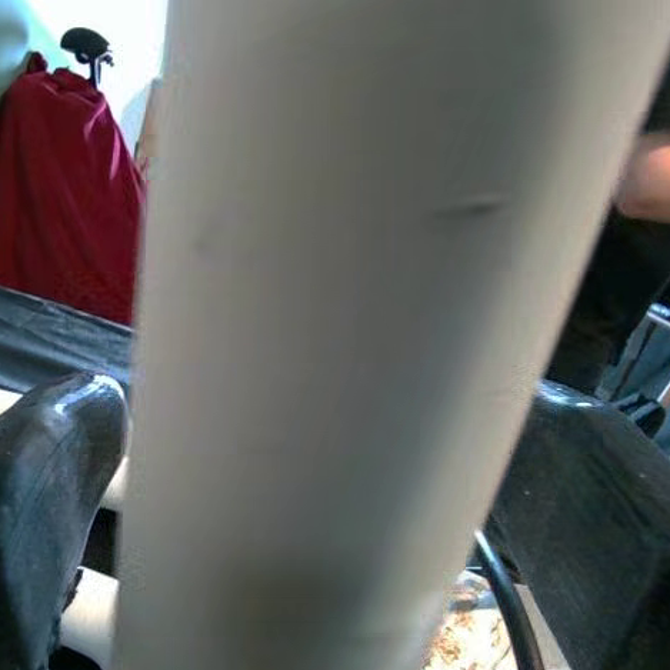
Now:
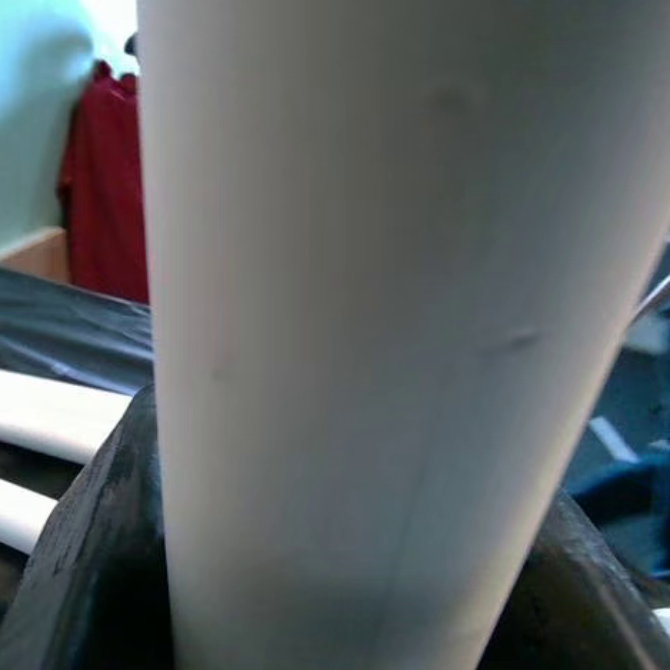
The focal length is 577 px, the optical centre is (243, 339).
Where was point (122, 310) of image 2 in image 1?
[34, 308]
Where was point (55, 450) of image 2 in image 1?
out of view
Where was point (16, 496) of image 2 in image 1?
out of view
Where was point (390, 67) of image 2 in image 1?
out of view
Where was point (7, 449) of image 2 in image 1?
out of view
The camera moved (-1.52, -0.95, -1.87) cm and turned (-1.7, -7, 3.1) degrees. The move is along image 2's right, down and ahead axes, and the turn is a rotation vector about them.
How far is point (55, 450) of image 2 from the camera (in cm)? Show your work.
In image 1: out of view, so can't triangulate
Estimated depth ≈ 43.9 cm
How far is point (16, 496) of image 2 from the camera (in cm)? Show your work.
In image 1: out of view, so can't triangulate
Estimated depth ≈ 36.9 cm
